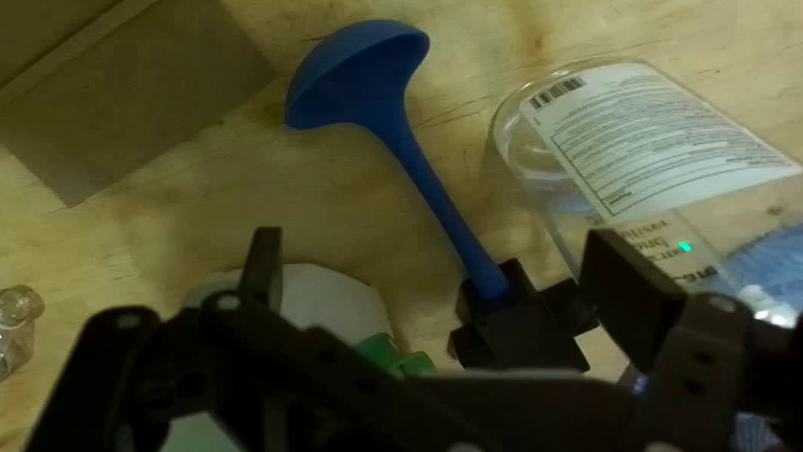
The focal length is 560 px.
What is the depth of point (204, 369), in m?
0.114
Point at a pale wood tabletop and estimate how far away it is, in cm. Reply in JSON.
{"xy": [191, 230], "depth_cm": 38.4}
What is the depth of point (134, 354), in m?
0.098
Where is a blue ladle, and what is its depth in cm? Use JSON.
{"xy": [407, 151], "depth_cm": 33.6}
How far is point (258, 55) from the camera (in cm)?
31.9
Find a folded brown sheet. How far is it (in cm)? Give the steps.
Position in the image: (126, 93)
Edges: (91, 46), (158, 156)
Size in the image = sqrt((158 - 91)^2 + (156 - 46)^2) = 129 px
Real size: about 7.5 cm
Depth = focal length * real size / size in the image = 560 * 7.5 / 129 = 32.6 cm
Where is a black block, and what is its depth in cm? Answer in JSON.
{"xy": [518, 337], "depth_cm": 37.4}
